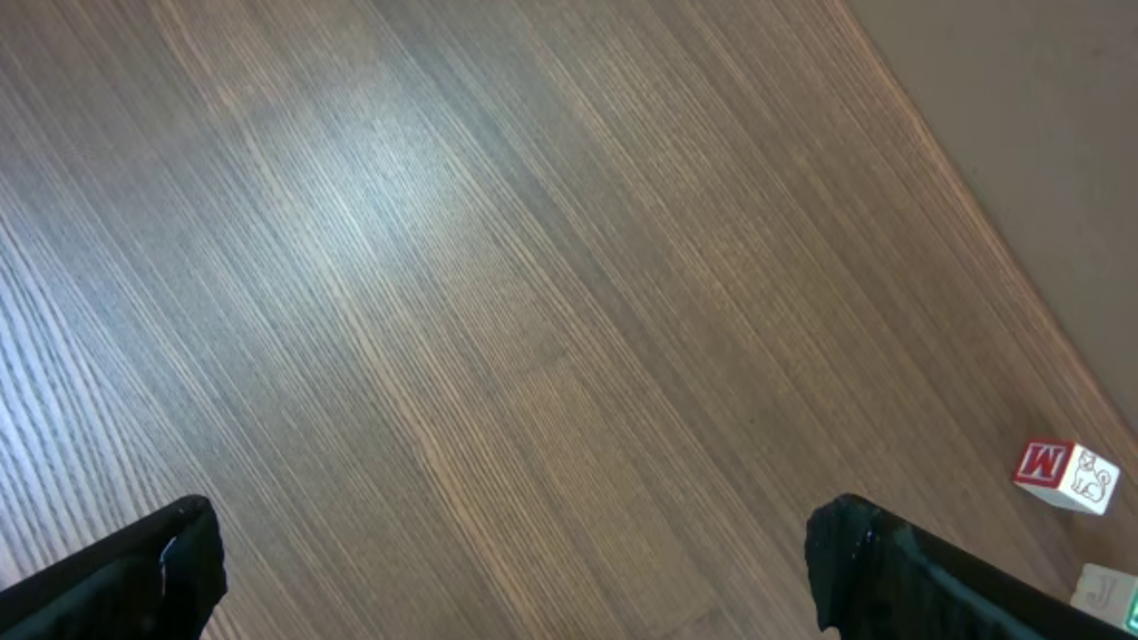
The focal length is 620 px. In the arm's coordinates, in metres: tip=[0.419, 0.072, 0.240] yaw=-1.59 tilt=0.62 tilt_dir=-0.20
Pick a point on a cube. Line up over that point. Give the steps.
Cube: at (1064, 472)
Where the gripper would land: (465, 440)
Error right in the picture ≈ 0.337 m
Error up in the picture ≈ -0.017 m
Picture right, in the arm's axes = (cos(yaw), sin(yaw)) = (cos(-1.59), sin(-1.59)) = (-0.019, -1.000)
Picture up, in the arm's axes = (-sin(yaw), cos(yaw)) = (1.000, -0.019)
Move = error right × picture right + error up × picture up = 0.337 × (-0.019, -1.000) + (-0.017) × (1.000, -0.019) = (-0.023, -0.337) m
Goal = tip + move = (0.419, 0.072) + (-0.023, -0.337) = (0.396, -0.265) m
Distance to move = √((-0.023)² + (-0.337)²) = 0.338 m
Lined up before the move (within 0.02 m)? 0.338 ≥ 0.02, so no
